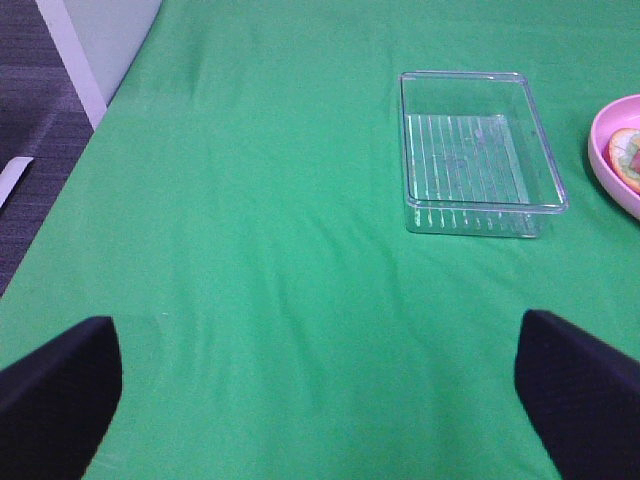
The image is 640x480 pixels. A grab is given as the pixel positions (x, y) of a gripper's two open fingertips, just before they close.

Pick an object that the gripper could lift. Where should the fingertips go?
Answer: [[499, 143], [554, 145]]

